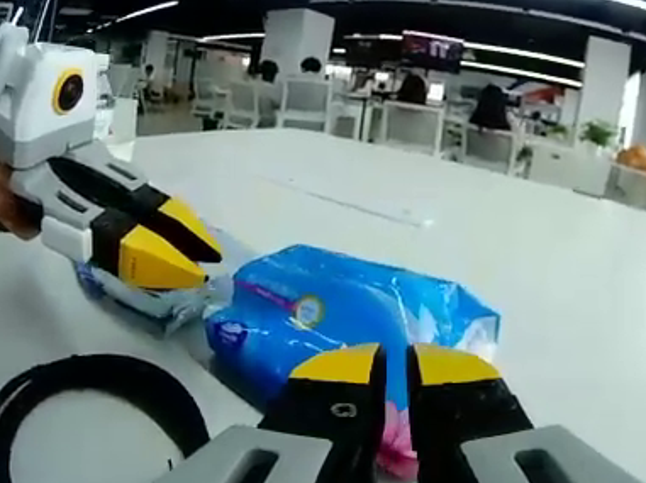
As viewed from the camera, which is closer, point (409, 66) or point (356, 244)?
point (356, 244)

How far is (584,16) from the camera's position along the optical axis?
3.030m

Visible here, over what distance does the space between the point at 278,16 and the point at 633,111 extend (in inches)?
218.74

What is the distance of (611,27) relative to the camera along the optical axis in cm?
293.1

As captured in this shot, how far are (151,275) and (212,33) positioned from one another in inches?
225.22

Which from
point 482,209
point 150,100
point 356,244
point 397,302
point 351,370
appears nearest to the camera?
point 351,370

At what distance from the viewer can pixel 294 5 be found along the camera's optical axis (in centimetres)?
460.3

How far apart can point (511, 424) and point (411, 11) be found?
5.553m

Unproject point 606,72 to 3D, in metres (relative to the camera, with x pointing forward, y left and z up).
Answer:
(3.360, -3.797, 2.219)

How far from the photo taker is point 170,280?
0.593 feet

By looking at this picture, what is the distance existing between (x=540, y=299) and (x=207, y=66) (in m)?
5.639

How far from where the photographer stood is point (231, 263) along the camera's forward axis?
10.79 inches

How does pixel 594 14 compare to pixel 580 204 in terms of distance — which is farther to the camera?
pixel 594 14

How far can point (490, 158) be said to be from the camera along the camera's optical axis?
250.7cm

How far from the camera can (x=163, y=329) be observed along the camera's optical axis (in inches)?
8.32

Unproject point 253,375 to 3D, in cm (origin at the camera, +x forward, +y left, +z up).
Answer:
(17.5, 3.7, -6.9)

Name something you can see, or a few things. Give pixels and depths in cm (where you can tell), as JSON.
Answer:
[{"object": "blue packet", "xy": [356, 309], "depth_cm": 16.8}, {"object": "coiled black cable", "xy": [94, 444]}]

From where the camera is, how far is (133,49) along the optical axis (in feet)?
15.182
